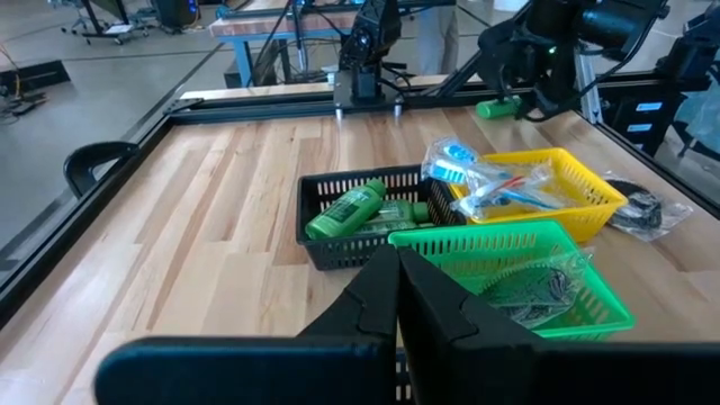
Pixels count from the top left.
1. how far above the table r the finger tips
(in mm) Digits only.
190
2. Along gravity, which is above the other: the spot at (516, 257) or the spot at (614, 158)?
spot at (516, 257)
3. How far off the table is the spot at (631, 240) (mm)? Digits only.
0
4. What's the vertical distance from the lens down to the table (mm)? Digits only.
271
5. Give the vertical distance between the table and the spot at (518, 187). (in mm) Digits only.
61
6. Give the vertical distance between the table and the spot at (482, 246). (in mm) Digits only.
37
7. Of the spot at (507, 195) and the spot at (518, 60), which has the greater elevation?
spot at (518, 60)
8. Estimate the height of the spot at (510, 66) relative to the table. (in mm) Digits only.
115
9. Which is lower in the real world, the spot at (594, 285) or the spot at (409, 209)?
spot at (409, 209)
